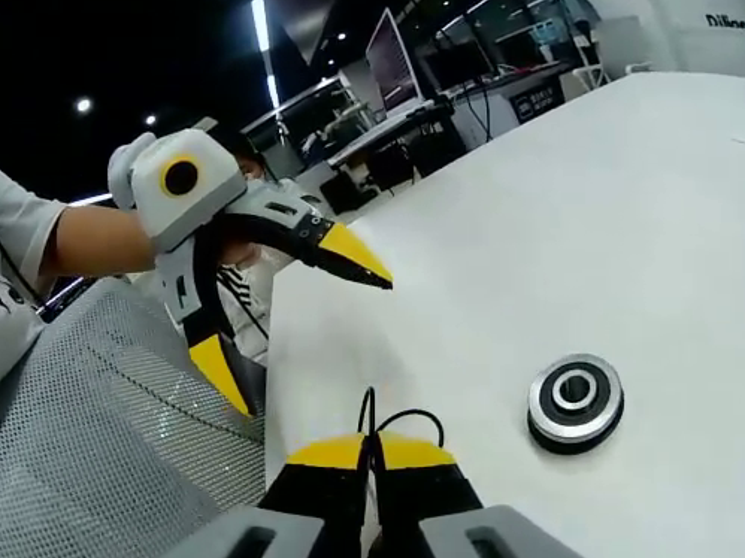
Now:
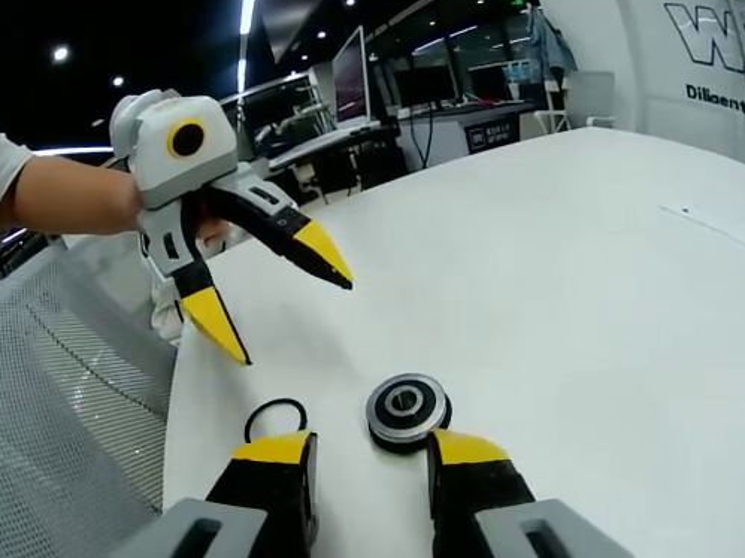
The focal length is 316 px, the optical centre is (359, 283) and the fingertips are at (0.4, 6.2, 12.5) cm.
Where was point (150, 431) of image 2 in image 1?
[245, 459]
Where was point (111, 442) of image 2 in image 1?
[202, 477]
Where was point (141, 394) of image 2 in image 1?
[229, 420]
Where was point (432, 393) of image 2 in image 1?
[605, 379]
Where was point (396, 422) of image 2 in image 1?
[563, 417]
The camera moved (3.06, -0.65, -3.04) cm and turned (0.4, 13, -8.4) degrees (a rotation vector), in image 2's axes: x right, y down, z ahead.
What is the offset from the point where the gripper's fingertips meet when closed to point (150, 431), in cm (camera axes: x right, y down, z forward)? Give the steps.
Same point in image 1: (245, 459)
Lens distortion: too large to triangulate
Depth by eye ≈ 19.8 cm
Right of the camera ≈ -17.4 cm
Down from the camera ≈ 12.3 cm
Offset = (right, down, depth) − fingertips = (-17.4, 12.3, 19.8) − (0.4, 6.2, 12.5) = (-17.8, 6.1, 7.3) cm
Between the fingers? no
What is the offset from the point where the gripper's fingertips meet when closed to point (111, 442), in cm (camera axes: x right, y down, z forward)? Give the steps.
Same point in image 1: (202, 477)
Lens distortion: too large to triangulate
Depth by eye ≈ 15.6 cm
Right of the camera ≈ -18.3 cm
Down from the camera ≈ 11.7 cm
Offset = (right, down, depth) − fingertips = (-18.3, 11.7, 15.6) − (0.4, 6.2, 12.5) = (-18.7, 5.5, 3.1) cm
Between the fingers? no
